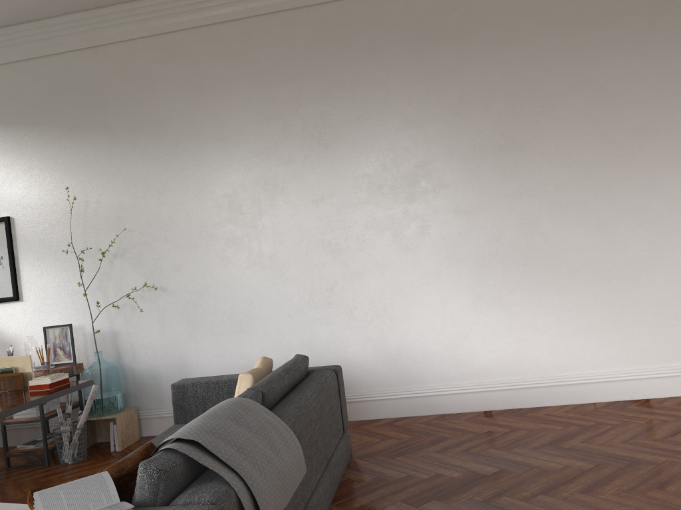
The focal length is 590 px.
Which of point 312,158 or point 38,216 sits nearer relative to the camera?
point 312,158

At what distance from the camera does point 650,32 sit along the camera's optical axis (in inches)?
186

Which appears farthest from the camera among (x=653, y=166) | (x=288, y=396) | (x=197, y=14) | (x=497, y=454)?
(x=197, y=14)

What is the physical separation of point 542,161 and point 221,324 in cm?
312

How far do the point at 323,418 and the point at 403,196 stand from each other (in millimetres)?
2284

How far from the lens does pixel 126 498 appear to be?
2054 mm

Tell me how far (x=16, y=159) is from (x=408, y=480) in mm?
4695

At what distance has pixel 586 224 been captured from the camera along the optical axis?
4.83m

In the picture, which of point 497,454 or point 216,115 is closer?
point 497,454

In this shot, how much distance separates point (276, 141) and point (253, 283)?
1.28 m

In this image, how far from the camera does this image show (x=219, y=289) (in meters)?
5.34

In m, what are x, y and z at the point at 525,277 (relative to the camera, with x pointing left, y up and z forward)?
(-1.54, -0.08, 4.92)

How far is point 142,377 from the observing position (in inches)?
216

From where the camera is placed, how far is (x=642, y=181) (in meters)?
4.76

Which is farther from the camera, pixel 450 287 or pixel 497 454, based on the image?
pixel 450 287

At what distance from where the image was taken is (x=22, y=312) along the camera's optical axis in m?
5.66

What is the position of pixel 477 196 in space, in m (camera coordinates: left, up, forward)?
(-1.16, 0.60, 4.97)

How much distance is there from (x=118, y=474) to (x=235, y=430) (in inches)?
18.0

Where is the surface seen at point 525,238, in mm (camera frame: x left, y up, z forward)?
(-1537, 248, 4911)

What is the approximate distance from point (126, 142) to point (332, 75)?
2001 millimetres

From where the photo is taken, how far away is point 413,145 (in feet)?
16.6

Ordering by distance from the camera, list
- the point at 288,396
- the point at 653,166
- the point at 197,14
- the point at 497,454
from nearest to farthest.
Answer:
the point at 288,396 → the point at 497,454 → the point at 653,166 → the point at 197,14

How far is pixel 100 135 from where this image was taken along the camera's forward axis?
18.0 ft
